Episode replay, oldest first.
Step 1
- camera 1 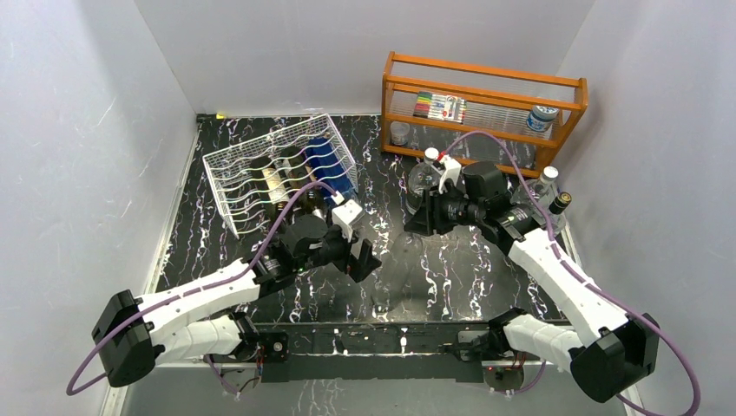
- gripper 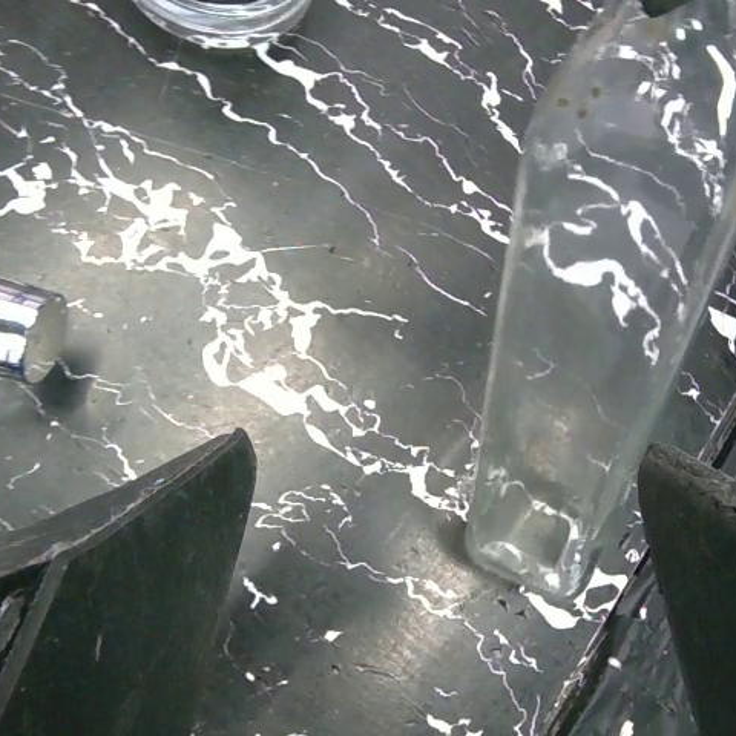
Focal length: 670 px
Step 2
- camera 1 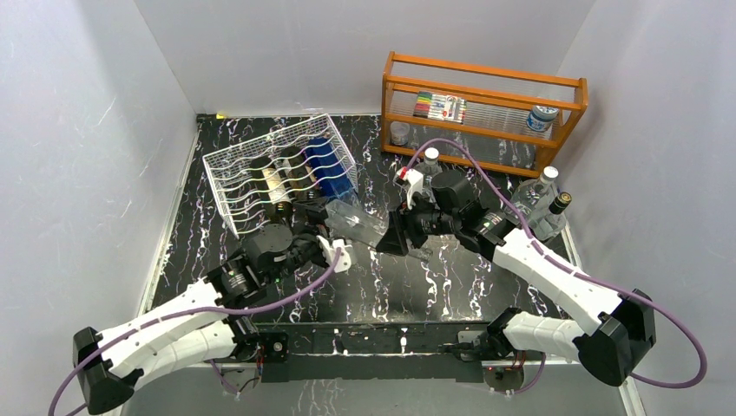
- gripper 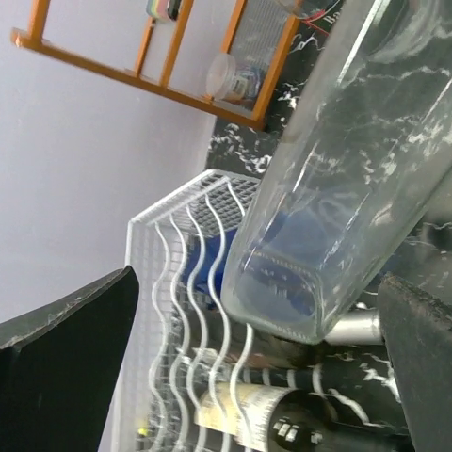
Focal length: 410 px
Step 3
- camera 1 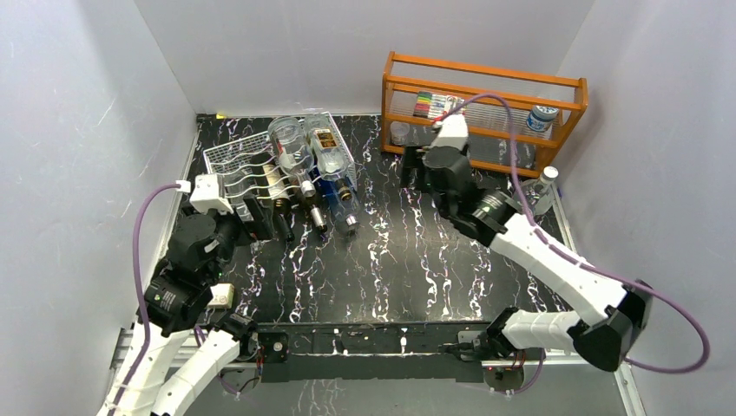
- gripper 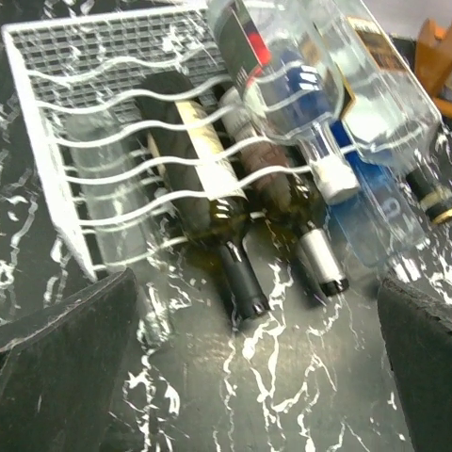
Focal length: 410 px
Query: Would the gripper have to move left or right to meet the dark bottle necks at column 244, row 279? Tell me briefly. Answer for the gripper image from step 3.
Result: Left, I think.
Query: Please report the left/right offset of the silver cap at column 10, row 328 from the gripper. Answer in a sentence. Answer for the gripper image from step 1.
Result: It's 0.145 m left.
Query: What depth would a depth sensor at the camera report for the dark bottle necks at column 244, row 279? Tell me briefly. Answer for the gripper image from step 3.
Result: Close to 0.396 m.
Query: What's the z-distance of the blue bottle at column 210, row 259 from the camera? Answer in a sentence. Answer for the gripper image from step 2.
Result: It's 0.502 m away.
